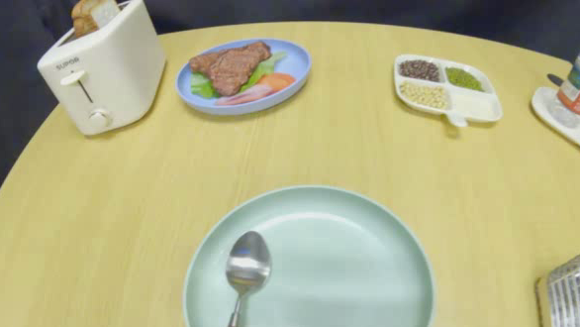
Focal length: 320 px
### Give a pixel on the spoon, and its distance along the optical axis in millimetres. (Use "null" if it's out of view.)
(237, 318), 210 mm

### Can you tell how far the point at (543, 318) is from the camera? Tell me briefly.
Somewhere near 189 mm.

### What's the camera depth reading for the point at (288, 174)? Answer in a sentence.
It's about 343 mm away.

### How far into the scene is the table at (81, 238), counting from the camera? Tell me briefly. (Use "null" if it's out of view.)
295 mm from the camera.

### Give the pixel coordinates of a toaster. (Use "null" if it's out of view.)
(105, 66)

